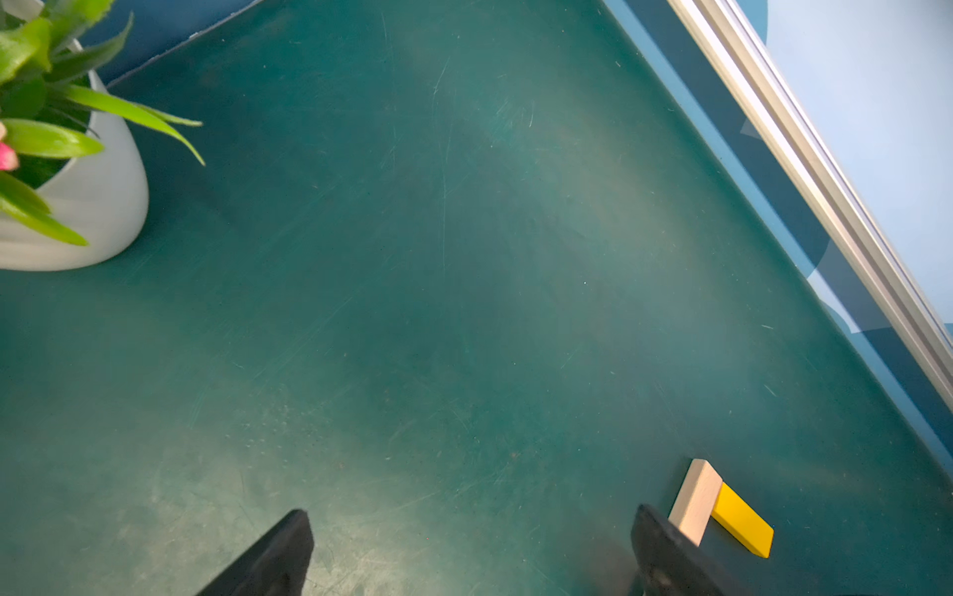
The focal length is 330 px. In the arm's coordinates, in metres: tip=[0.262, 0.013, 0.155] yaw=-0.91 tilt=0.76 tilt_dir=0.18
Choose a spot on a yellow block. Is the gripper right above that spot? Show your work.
Yellow block: pixel (732, 514)
Where the gripper would land: (388, 427)
Offset right in the image ≈ 0.323 m
Offset up in the image ≈ -0.090 m
Image right, in the arm's axes = (cos(yaw), sin(yaw)) = (cos(-0.91), sin(-0.91)) = (0.614, -0.790)
Image up, in the arm's axes = (-sin(yaw), cos(yaw)) = (0.790, 0.614)
Move = offset right × image right + offset up × image up = 0.323 × (0.614, -0.790) + (-0.090) × (0.790, 0.614) = (0.127, -0.310) m
Target = tip + move = (0.262, 0.013) + (0.127, -0.310) = (0.389, -0.297) m
Length of the move = √(0.127² + (-0.310)²) = 0.335 m
Lined up (within 0.02 m)? 0.335 ≥ 0.02, so no
